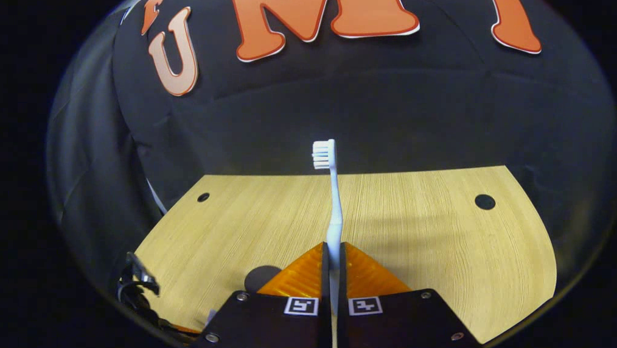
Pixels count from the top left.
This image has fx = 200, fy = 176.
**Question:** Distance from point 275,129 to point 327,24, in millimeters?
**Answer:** 289 mm

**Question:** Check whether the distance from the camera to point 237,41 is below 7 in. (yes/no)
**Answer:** no

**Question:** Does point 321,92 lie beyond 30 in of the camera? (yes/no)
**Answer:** no

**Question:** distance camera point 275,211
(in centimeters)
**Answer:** 46.1 cm

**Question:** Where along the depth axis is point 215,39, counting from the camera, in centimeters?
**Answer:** 29.8 cm

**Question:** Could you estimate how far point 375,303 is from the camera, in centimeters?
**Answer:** 6.4 cm

